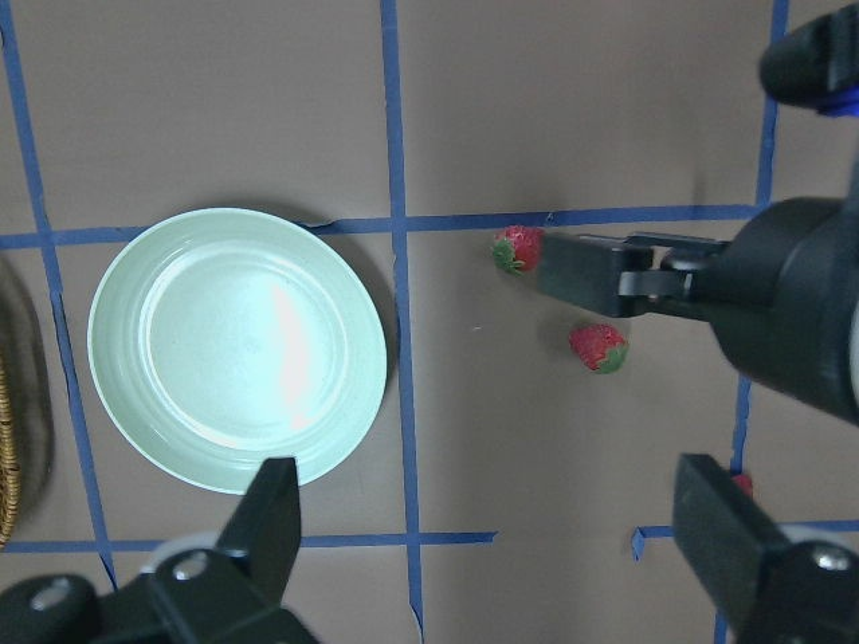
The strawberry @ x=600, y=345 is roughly 3.4 cm across.
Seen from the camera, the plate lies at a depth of 43.0 cm.
